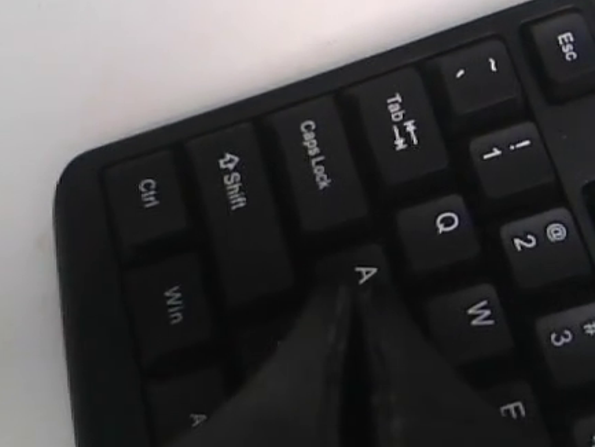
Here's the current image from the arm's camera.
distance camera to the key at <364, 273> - 138 millimetres
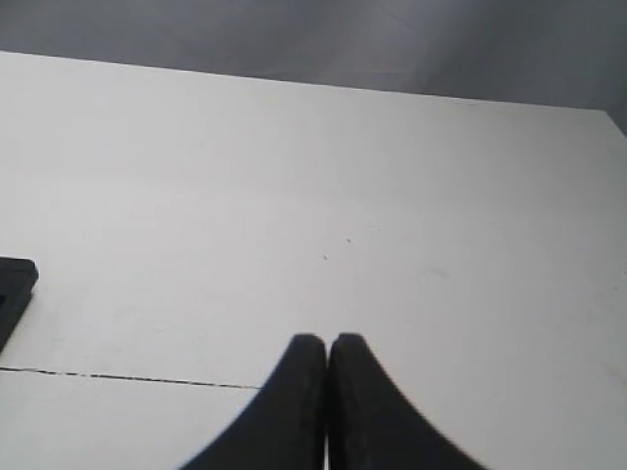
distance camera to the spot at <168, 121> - 557 millimetres
